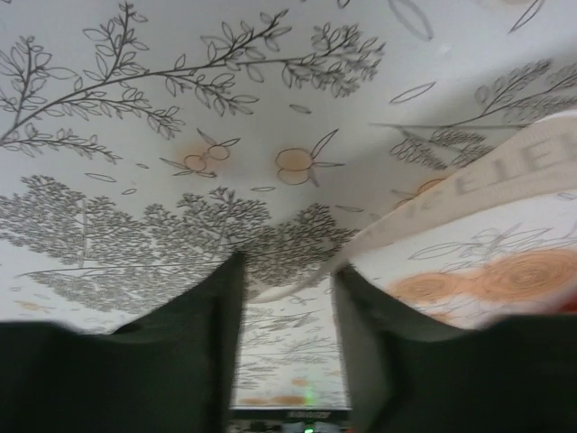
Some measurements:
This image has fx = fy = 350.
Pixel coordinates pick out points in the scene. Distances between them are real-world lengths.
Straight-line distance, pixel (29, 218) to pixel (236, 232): 7.9 cm.
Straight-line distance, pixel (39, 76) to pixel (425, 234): 13.1 cm.
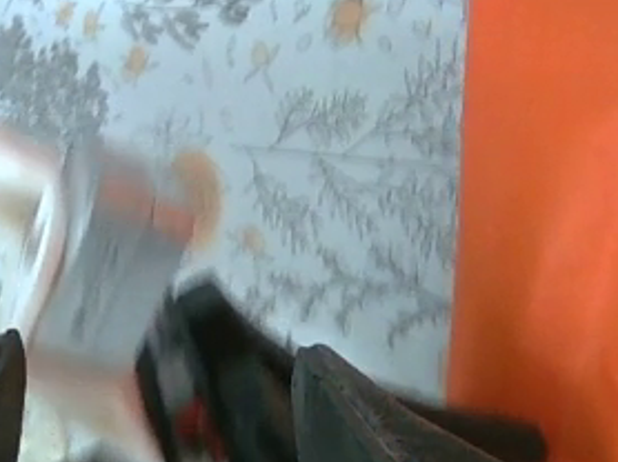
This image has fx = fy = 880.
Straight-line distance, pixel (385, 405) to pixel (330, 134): 23.1 cm.
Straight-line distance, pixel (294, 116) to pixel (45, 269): 19.4 cm.
